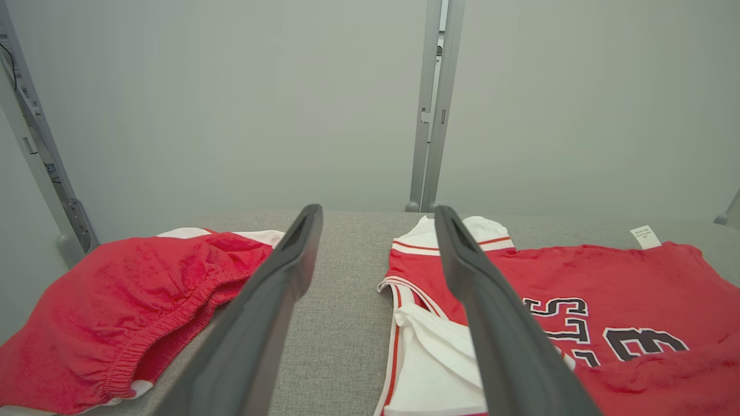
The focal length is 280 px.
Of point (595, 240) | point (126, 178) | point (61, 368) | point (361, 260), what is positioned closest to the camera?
point (61, 368)

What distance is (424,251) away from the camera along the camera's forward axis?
35.9 centimetres

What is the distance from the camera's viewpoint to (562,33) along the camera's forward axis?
63.8cm

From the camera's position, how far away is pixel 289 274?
7.5cm

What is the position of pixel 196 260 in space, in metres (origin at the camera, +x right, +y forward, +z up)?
(-0.175, 0.283, -0.063)

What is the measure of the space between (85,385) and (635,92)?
1.096m

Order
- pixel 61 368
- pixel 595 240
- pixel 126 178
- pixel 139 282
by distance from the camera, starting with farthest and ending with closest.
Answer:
pixel 126 178 > pixel 595 240 > pixel 139 282 > pixel 61 368

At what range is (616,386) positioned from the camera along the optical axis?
0.211m

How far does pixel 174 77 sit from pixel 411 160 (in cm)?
63.5

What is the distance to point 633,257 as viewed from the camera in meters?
0.368

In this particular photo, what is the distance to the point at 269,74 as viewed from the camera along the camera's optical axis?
68.0 centimetres

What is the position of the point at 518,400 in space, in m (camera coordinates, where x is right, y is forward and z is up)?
(0.029, 0.054, -0.040)

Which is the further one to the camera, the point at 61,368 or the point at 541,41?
the point at 541,41

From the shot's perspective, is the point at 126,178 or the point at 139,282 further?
the point at 126,178

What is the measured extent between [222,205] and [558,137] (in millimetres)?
962

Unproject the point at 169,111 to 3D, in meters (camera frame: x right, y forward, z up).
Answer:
(-0.517, 0.713, 0.226)

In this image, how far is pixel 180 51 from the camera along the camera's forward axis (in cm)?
65.5

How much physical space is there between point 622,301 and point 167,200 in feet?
3.367

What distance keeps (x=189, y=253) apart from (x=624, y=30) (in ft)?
3.188

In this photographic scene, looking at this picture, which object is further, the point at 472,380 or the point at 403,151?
the point at 403,151

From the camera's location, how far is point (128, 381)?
7.54 inches

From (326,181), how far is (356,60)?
0.323m

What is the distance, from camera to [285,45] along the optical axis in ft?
2.150
